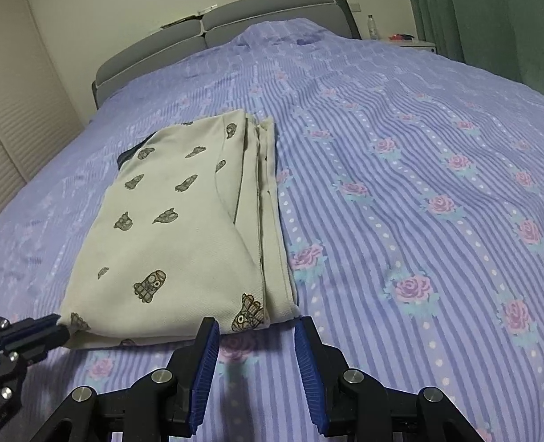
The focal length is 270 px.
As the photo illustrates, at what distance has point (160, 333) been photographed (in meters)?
0.132

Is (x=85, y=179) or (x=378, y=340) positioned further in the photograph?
(x=85, y=179)

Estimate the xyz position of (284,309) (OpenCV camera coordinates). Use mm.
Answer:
(6, 43, 128)

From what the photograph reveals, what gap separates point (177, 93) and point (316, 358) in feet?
2.640

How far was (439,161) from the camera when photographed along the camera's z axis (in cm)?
19.1

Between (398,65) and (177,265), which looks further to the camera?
(398,65)

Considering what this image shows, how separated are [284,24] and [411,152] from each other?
1.230 meters

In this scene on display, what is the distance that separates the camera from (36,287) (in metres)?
0.208

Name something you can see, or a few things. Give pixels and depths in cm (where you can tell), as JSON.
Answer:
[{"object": "grey headboard", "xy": [209, 29], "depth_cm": 145.3}, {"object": "bottle", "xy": [372, 26]}]

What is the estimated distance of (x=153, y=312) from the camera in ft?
0.436

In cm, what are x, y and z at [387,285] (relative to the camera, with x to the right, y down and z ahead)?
(6.1, 3.2, 13.2)

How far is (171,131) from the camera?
0.947 ft

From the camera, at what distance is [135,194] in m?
0.227

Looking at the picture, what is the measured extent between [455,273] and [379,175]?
0.318 ft

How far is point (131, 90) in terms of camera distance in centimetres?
131.3

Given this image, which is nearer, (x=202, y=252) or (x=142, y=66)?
(x=202, y=252)

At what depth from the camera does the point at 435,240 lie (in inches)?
5.57

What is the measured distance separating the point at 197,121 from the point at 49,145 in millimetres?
2124
